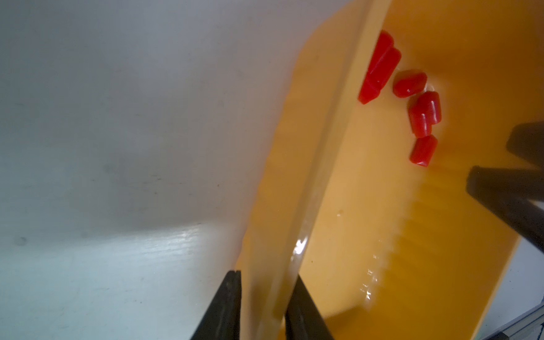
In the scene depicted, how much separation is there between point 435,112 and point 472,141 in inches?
1.30

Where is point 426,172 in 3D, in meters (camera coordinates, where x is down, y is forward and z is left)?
(0.002, 0.175, -0.126)

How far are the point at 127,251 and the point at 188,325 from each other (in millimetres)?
63

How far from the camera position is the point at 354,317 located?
0.19 metres

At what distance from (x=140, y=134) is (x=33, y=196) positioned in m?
0.05

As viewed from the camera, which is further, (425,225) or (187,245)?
(425,225)

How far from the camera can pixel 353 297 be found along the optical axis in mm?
183

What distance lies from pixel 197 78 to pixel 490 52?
164mm

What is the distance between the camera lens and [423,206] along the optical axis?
0.18 m

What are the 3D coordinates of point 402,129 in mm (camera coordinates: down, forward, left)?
(-28, 154, -94)

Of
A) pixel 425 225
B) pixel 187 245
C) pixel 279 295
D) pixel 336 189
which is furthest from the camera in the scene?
pixel 425 225

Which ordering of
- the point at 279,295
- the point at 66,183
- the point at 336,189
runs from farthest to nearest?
the point at 336,189
the point at 66,183
the point at 279,295

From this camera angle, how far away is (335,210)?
149 millimetres

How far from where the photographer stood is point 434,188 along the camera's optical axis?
17.2cm

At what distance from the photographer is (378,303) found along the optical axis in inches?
7.48

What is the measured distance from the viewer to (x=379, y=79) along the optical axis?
123 millimetres

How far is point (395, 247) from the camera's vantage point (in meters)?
0.19

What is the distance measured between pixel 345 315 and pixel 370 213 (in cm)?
8.8

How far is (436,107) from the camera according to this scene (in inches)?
5.92

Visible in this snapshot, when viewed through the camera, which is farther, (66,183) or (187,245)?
(187,245)

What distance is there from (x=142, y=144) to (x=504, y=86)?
21.2 centimetres

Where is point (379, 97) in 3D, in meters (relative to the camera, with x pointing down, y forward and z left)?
(-0.045, 0.138, -0.070)
